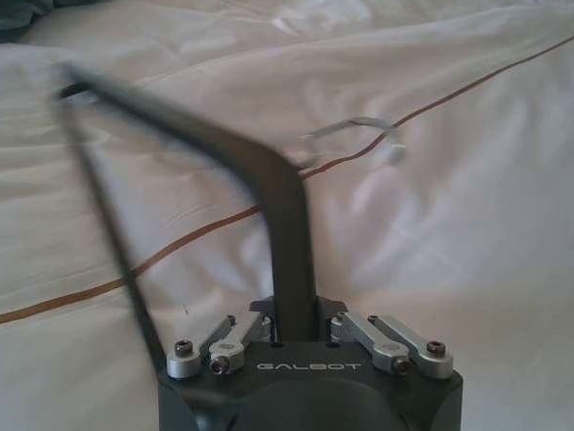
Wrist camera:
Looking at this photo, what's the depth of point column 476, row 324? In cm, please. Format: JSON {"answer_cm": 23.3}
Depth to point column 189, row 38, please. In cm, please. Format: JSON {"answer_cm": 44.5}
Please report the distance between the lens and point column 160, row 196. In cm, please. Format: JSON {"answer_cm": 26.4}
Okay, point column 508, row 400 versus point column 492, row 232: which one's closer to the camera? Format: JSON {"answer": "point column 508, row 400"}
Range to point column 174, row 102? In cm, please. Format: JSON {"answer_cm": 32.5}
